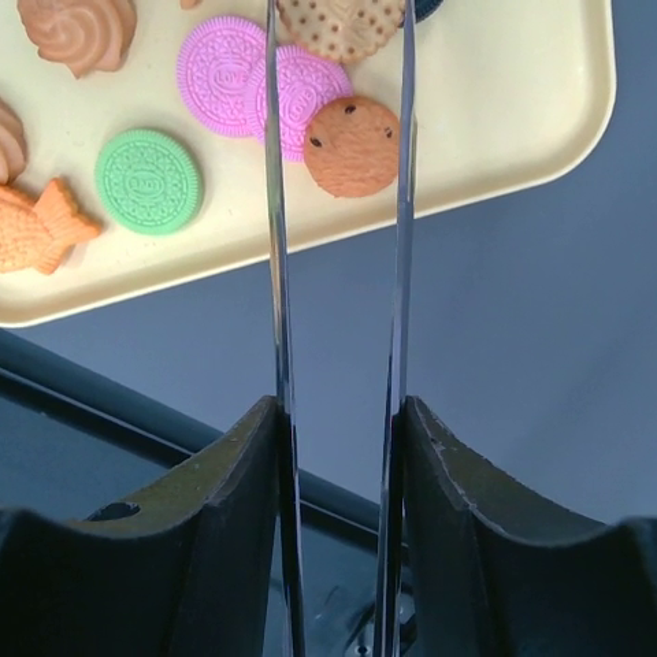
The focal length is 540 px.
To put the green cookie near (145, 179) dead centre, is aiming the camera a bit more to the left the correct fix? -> yes
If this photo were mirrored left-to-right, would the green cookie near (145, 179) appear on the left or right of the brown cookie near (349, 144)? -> right
